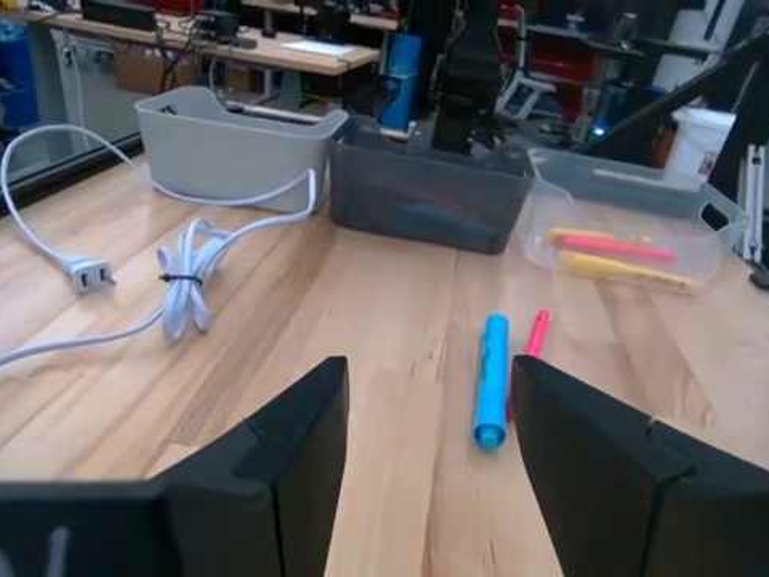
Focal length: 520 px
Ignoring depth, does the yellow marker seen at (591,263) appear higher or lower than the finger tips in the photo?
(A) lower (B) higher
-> B
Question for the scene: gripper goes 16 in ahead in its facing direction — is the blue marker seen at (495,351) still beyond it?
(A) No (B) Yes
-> A
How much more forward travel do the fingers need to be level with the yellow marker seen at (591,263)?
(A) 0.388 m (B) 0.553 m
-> A
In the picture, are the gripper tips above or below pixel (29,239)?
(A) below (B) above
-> A
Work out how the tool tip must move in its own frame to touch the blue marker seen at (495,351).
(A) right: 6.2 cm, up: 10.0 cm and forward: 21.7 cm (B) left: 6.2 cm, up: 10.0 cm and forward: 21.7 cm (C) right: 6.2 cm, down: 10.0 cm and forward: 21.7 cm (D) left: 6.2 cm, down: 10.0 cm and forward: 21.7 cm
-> C
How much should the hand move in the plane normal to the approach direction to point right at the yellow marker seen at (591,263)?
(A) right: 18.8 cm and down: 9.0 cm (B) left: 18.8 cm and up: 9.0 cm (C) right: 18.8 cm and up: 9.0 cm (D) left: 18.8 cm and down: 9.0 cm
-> A
